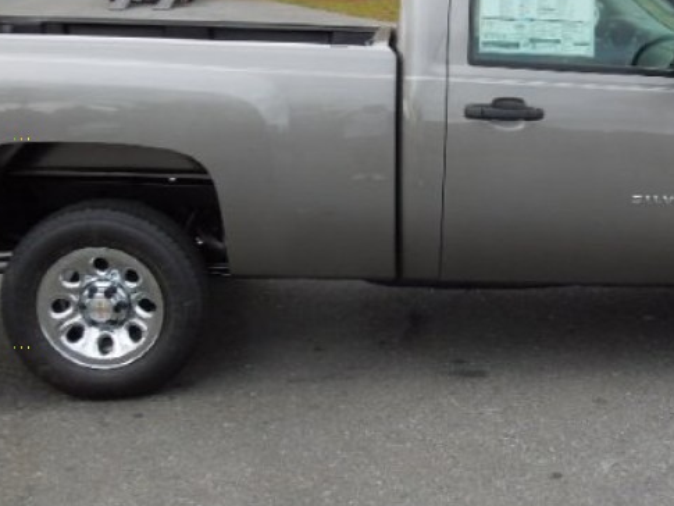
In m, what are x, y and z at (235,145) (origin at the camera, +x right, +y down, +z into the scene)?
(-0.39, -0.42, 4.20)

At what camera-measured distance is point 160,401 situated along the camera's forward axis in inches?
177

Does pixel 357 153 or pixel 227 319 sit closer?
pixel 357 153

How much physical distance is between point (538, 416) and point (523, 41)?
1500 millimetres

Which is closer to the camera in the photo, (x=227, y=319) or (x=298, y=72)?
(x=298, y=72)

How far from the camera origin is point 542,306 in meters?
5.53

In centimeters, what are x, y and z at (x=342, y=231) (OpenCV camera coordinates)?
(2, -9, 430)

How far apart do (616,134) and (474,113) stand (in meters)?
0.56

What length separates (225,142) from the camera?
13.8ft

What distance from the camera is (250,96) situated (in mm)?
4171

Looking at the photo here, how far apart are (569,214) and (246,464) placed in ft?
5.12

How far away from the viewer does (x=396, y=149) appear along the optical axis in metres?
4.19

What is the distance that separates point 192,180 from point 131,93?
0.50 meters

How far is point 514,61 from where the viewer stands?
164 inches

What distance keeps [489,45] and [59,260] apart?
191 centimetres

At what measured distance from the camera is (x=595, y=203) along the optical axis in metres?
4.18

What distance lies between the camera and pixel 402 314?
214 inches

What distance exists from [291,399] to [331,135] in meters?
1.11

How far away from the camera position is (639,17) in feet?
13.8

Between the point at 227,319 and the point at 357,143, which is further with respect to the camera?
the point at 227,319

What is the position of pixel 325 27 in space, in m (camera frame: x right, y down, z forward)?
(-0.06, -1.27, 5.97)
